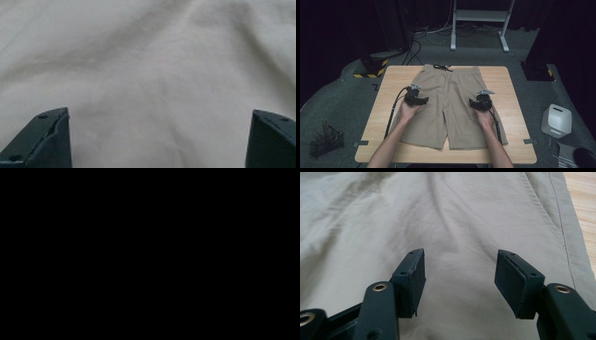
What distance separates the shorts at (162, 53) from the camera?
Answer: Roughly 16.7 cm.
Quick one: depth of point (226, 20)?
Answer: Roughly 18.6 cm.
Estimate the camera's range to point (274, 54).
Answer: Roughly 17.5 cm.
